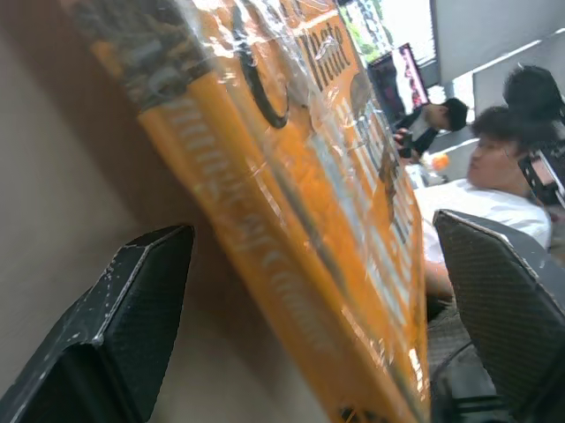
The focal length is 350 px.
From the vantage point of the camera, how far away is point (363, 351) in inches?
3.47

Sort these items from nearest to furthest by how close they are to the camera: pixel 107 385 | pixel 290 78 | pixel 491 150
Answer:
pixel 107 385
pixel 290 78
pixel 491 150

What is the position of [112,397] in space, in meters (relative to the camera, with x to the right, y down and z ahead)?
(-0.030, 0.032, 0.060)

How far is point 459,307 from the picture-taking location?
0.089 m

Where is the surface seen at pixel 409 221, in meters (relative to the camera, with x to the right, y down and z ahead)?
(0.065, 0.005, 0.180)

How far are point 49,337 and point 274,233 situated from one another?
45 mm

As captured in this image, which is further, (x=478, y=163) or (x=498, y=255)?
(x=478, y=163)

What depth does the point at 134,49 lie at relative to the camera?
0.229 ft

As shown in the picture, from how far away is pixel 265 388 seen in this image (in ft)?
0.360

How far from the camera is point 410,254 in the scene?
0.528 feet

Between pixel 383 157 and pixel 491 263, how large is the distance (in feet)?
0.350

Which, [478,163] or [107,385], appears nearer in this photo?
[107,385]

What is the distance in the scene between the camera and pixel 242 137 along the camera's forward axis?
0.234ft

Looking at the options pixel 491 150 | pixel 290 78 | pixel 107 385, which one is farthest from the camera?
pixel 491 150

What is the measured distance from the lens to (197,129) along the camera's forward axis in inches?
2.80

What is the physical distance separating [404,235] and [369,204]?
4.6 cm

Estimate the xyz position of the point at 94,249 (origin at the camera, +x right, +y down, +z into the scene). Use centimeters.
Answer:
(-4.5, 0.9, 8.2)

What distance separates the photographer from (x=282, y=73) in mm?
96

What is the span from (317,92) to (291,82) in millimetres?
21

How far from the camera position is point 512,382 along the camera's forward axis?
0.068m

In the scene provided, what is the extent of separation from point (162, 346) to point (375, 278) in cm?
6.4

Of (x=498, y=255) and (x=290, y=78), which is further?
(x=290, y=78)

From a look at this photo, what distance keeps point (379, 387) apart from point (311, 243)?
46 millimetres
